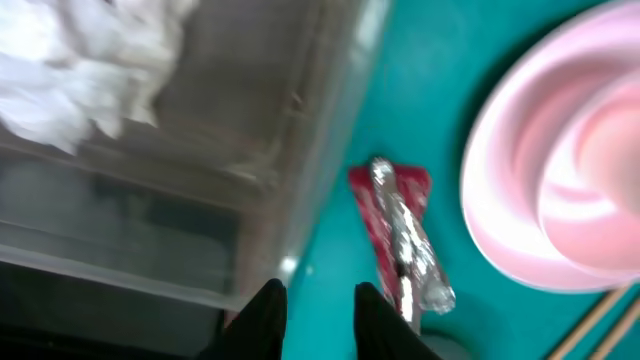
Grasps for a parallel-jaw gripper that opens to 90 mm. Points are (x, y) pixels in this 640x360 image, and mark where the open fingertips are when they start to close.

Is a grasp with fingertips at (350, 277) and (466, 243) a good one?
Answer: Yes

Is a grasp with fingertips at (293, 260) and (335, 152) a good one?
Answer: No

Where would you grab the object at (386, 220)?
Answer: [[379, 293], [435, 192]]

